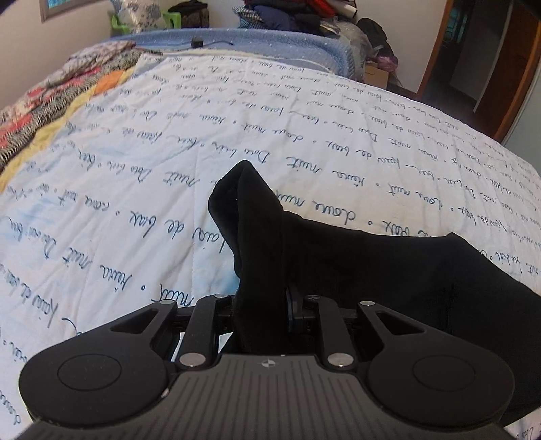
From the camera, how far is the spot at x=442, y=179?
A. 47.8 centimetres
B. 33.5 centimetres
B
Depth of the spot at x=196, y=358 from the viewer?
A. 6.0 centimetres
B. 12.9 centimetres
A
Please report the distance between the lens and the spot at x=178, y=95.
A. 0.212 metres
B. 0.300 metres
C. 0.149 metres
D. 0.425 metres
D
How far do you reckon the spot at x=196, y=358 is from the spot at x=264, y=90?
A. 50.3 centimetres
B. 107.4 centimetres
A
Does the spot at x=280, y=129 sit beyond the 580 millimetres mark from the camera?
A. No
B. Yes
A
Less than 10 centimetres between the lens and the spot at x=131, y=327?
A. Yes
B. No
A
